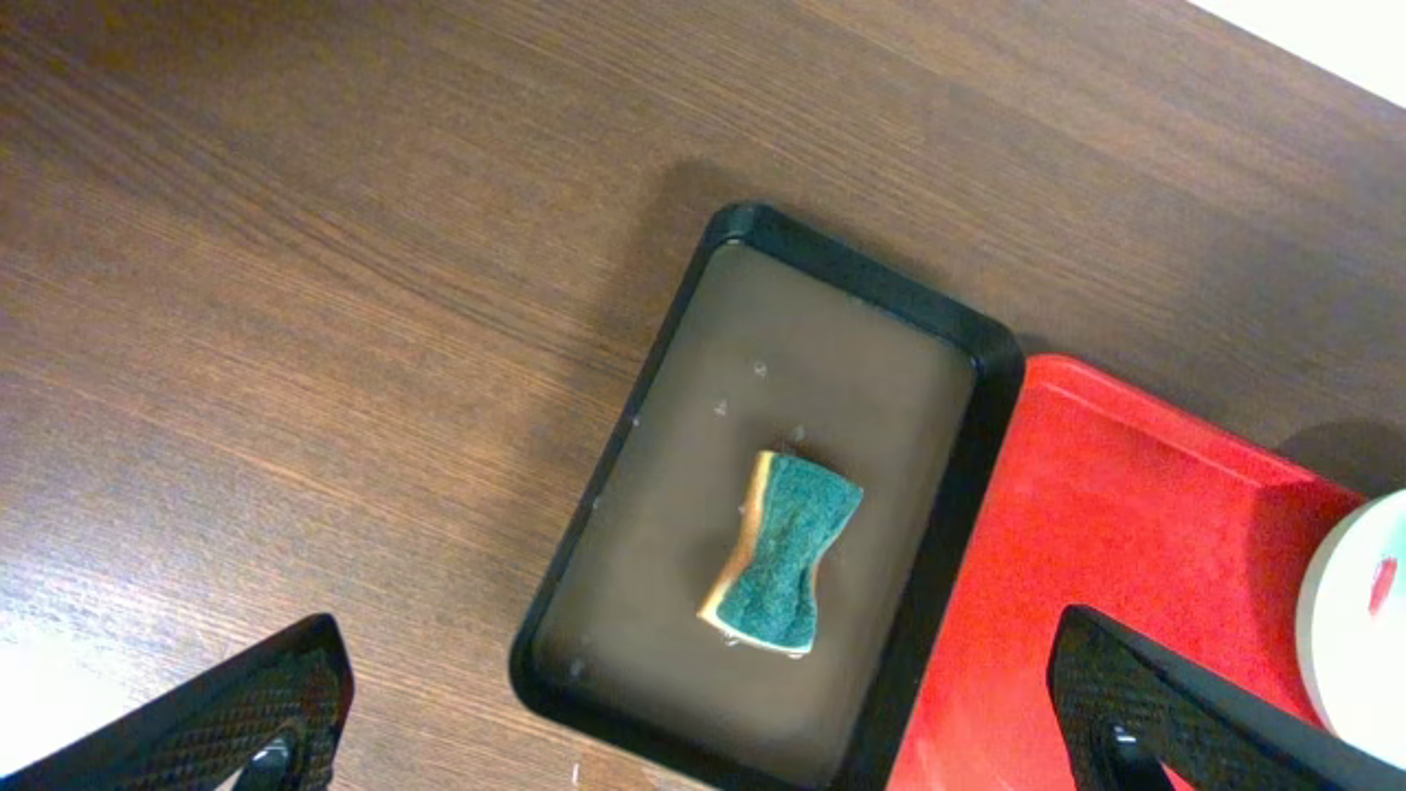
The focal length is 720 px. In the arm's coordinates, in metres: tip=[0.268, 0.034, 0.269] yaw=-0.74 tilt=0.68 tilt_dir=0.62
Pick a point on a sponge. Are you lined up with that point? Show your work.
Sponge: at (802, 502)
Spot straight below the gripper: (610, 570)
Offset right in the picture ~ 0.095 m
Offset up in the picture ~ 0.035 m
Picture right, in the arm's axes = (cos(yaw), sin(yaw)) = (cos(-0.74), sin(-0.74)) = (0.738, -0.674)
Picture up, in the arm's axes = (-sin(yaw), cos(yaw)) = (0.674, 0.738)
Move = offset right * picture right + offset up * picture up = 0.095 * (0.738, -0.674) + 0.035 * (0.674, 0.738) = (0.094, -0.038) m
Goal = tip + move = (0.268, 0.034) + (0.094, -0.038) = (0.362, -0.004) m
Distance to move = sqrt(0.094**2 + (-0.038)**2) = 0.101 m
Lined up (within 0.02 m)? 0.101 >= 0.02, so no
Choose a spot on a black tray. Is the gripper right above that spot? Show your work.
Black tray: at (750, 223)
Spot straight below the gripper: (610, 570)
Offset right in the picture ~ 0.069 m
Offset up in the picture ~ 0.186 m
Picture right, in the arm's axes = (cos(yaw), sin(yaw)) = (cos(-0.74), sin(-0.74)) = (0.738, -0.674)
Picture up, in the arm's axes = (-sin(yaw), cos(yaw)) = (0.674, 0.738)
Move = offset right * picture right + offset up * picture up = 0.069 * (0.738, -0.674) + 0.186 * (0.674, 0.738) = (0.176, 0.091) m
Goal = tip + move = (0.268, 0.034) + (0.176, 0.091) = (0.444, 0.125) m
Distance to move = sqrt(0.176**2 + 0.091**2) = 0.198 m
Lined up (within 0.02 m)? 0.198 >= 0.02, so no
